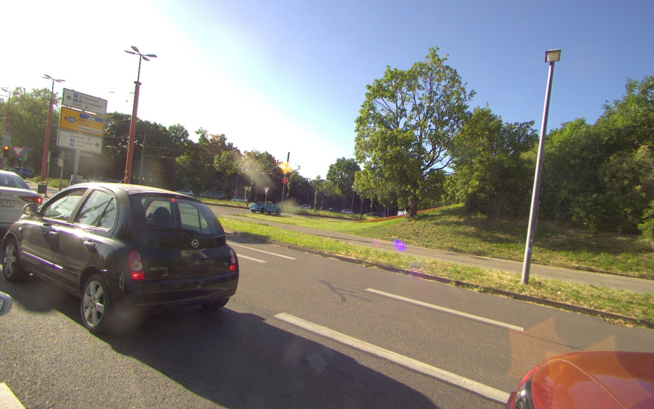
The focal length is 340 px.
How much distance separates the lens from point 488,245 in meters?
16.9

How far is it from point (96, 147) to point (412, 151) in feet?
68.3

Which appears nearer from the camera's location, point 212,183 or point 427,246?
point 427,246

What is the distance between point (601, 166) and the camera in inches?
750

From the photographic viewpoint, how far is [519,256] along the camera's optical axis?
599 inches

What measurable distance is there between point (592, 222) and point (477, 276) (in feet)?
35.5

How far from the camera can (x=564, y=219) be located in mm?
17733

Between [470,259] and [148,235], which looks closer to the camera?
[148,235]

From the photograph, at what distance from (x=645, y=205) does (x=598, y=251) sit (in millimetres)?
3265

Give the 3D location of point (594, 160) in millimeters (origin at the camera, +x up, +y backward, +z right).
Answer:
(2938, -19305, 15297)

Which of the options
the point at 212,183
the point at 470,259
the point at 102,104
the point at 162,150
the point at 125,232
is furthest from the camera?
the point at 212,183

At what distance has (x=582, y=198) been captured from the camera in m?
16.9

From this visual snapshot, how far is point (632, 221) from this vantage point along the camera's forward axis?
16.0 meters

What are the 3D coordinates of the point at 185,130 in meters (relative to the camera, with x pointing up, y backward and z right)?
(17.55, -73.61, -31.30)

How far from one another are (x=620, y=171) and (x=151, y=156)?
65986 millimetres

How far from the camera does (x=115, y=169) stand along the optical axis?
6225 cm

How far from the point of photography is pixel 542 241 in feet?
54.6

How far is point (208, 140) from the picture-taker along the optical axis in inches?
2967

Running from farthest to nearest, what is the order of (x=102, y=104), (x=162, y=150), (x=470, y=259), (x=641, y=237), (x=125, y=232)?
(x=162, y=150) > (x=102, y=104) > (x=641, y=237) > (x=470, y=259) > (x=125, y=232)

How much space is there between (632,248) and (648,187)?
3.71 m

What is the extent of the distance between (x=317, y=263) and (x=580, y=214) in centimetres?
1489

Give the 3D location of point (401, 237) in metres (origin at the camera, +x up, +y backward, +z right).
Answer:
(-1.39, -20.39, 4.40)

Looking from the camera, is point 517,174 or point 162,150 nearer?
point 517,174
